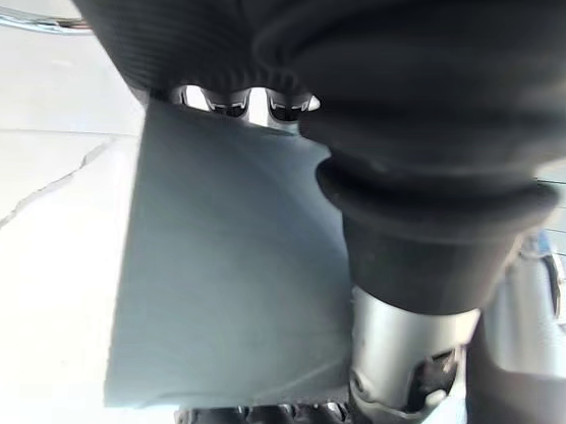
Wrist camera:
* **depth at the spot at pixel column 127, row 361 (cm):** 7.7
* **the spot at pixel column 391, row 265 distance from lens (cm):** 6.3
* **the spot at pixel column 377, row 229 distance from lens (cm):** 6.0
